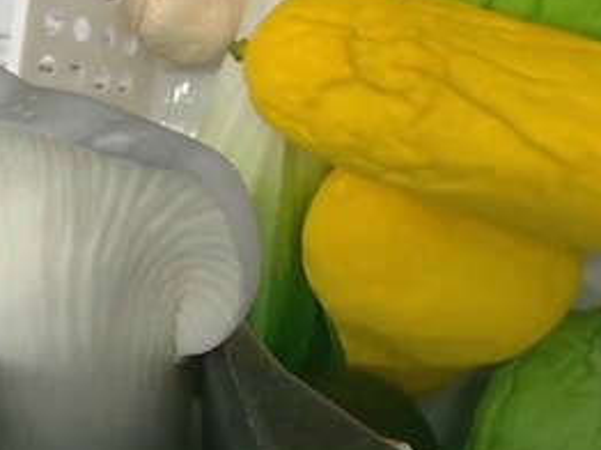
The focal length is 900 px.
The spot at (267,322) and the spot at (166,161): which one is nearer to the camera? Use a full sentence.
Comparing the spot at (267,322) with the spot at (166,161), the nearer to the camera is the spot at (166,161).
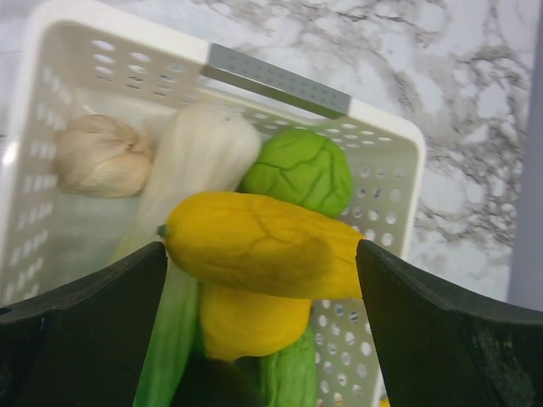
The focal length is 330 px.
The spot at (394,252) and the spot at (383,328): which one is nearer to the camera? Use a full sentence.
Comparing the spot at (394,252) with the spot at (383,328), the nearer to the camera is the spot at (383,328).
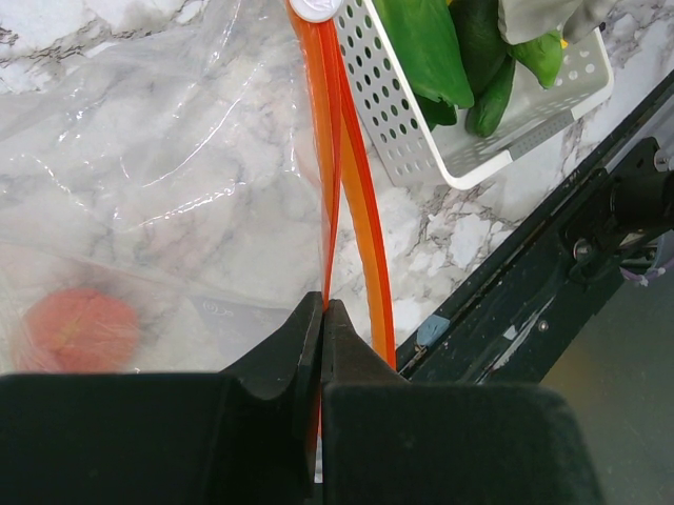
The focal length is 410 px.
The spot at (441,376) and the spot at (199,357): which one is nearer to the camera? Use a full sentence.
Comparing the spot at (441,376) with the spot at (199,357), the nearer to the camera is the spot at (199,357).
